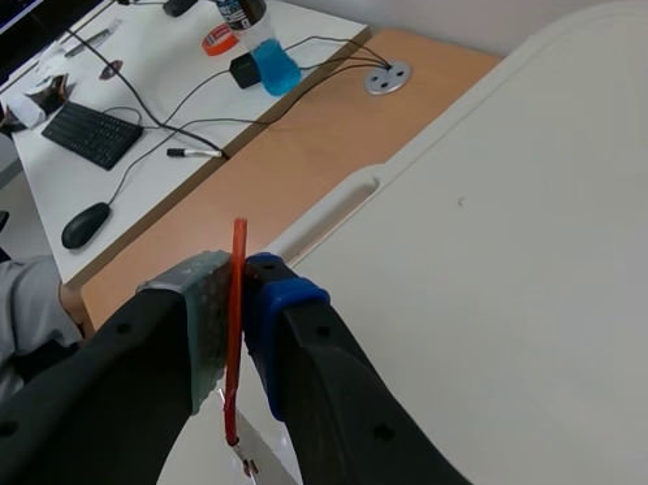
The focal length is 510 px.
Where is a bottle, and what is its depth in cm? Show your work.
Position in the image: (242, 4)
Edge pixels: (238, 36), (269, 19)
Size in pixels = sqrt((269 - 238)**2 + (36 - 19)**2) = 35 px
True size ~ 5.6 cm
Depth = focal length * true size / size in pixels = 510 * 5.6 / 35 = 81.6 cm
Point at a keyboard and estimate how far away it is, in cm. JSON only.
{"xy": [94, 134], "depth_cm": 110.9}
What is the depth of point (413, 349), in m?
0.286
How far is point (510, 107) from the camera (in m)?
0.353
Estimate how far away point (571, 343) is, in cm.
25.0
